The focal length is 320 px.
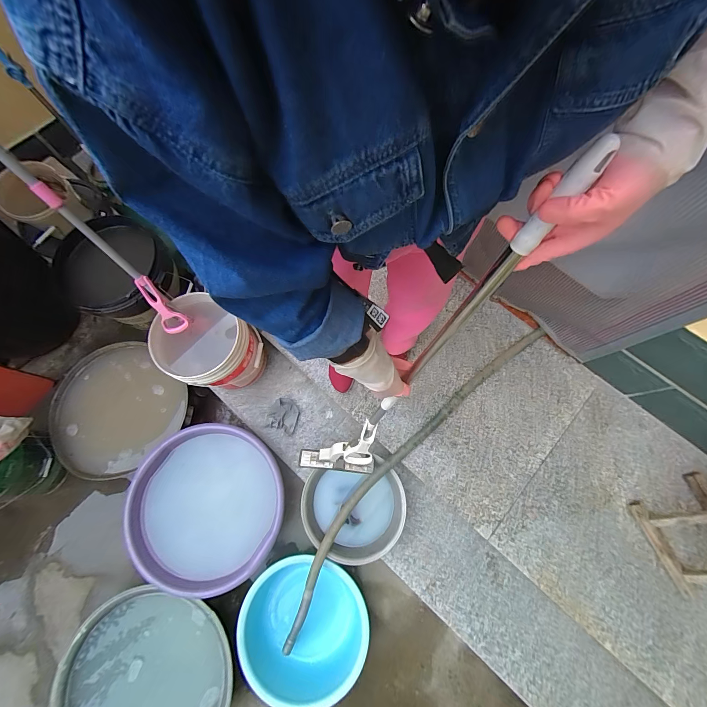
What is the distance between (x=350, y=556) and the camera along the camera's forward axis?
1.12 m

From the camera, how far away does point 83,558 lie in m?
1.42

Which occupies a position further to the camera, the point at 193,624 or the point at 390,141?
the point at 193,624

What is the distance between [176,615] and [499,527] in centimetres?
118.8

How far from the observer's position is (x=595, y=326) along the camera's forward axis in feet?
3.63

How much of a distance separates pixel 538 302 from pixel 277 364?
1096 millimetres

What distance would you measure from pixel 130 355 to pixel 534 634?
1.92m

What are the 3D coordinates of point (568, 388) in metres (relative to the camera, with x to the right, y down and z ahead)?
(0.816, 0.135, 1.212)

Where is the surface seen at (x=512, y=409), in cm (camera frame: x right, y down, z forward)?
(59.7, 21.2, 119.8)

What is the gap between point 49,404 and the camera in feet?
4.44

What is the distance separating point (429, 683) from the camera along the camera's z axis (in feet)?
3.91

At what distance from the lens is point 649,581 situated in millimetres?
1049

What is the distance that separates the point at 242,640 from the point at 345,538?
494 millimetres

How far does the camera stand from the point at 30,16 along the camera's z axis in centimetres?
12.1

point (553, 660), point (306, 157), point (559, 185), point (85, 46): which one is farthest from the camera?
point (553, 660)

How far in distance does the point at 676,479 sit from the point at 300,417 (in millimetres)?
1394

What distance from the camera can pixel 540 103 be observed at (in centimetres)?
21.2

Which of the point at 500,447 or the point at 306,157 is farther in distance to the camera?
the point at 500,447

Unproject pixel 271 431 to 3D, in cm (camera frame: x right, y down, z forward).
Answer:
(-34.2, 32.3, 132.9)

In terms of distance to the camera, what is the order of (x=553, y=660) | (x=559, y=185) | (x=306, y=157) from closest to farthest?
(x=306, y=157), (x=559, y=185), (x=553, y=660)

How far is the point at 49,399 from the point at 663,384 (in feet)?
7.70

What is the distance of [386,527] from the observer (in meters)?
1.16

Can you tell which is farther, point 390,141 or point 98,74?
point 390,141
